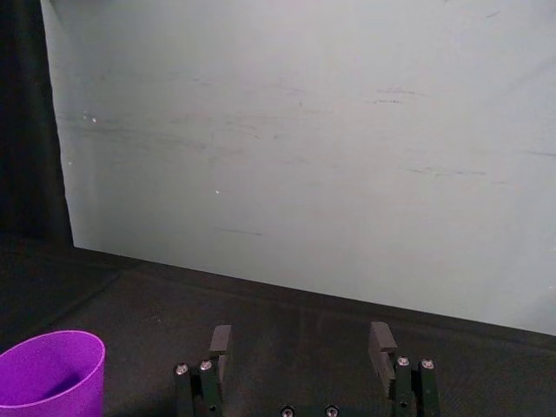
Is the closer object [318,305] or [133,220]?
[318,305]

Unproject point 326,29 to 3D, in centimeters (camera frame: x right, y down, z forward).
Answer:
(9.3, -34.1, 64.7)

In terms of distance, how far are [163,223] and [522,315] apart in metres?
0.83

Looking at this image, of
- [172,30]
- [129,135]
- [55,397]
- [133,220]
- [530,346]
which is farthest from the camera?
[133,220]

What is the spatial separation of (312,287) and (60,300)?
1.728ft

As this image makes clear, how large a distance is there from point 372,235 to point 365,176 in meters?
0.13

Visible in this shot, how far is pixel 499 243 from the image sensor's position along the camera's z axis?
68.1 centimetres

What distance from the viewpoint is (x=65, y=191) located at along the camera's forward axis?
0.83m

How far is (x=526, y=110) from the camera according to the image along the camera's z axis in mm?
607

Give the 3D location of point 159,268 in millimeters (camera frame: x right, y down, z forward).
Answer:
(-171, 87, 494)

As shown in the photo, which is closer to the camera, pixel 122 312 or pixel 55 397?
pixel 55 397

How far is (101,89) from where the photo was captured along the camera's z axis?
790 mm

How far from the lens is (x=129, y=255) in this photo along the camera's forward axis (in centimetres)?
90.4

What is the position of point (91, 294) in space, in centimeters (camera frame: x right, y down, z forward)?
(-23.2, 10.6, 42.3)

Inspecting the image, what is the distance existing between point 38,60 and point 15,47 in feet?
0.14

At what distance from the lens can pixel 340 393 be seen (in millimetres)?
310

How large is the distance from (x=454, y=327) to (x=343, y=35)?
0.53m

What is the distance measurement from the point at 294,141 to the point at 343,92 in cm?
13.6

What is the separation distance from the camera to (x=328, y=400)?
0.991ft

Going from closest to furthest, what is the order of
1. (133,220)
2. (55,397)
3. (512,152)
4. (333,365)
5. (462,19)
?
(55,397)
(333,365)
(462,19)
(512,152)
(133,220)

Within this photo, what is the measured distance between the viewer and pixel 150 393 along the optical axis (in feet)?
0.96

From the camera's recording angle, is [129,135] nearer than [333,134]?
No

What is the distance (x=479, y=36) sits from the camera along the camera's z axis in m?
0.59
